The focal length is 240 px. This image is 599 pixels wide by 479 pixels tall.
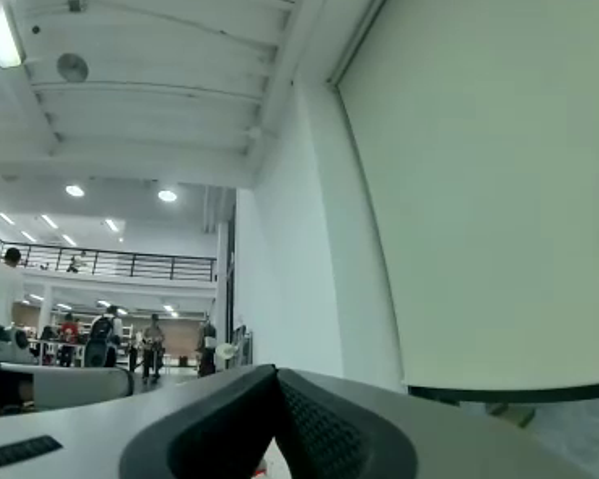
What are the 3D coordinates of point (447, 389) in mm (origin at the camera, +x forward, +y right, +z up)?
(530, 393, -384)

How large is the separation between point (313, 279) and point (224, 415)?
2.725 feet

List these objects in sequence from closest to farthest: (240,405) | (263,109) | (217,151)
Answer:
(240,405) < (263,109) < (217,151)

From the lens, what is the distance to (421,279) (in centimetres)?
66.9

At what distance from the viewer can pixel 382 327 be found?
746 mm

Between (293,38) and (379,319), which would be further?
(293,38)

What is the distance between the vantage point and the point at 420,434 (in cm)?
5.6

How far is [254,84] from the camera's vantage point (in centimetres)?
147.4

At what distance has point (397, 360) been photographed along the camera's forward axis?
2.352 ft

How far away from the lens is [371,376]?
0.666 meters

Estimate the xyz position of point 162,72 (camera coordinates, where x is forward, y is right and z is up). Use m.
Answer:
(1.251, -0.851, 1.087)

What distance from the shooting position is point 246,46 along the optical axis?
121.5 cm

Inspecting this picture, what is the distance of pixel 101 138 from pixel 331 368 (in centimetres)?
233.0

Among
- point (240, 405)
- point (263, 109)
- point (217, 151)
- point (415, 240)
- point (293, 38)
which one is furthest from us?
point (217, 151)

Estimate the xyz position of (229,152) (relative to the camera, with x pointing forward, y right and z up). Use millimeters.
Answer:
(2027, -609, 767)

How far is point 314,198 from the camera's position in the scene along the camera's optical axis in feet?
3.053

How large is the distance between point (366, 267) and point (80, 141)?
7.954 ft

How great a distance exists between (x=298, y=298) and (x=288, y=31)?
1.365m

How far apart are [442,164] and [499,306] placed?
393 millimetres

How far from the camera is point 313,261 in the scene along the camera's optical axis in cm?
90.3

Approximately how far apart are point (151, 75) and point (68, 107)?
772 millimetres

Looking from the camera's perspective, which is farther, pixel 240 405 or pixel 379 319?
pixel 379 319
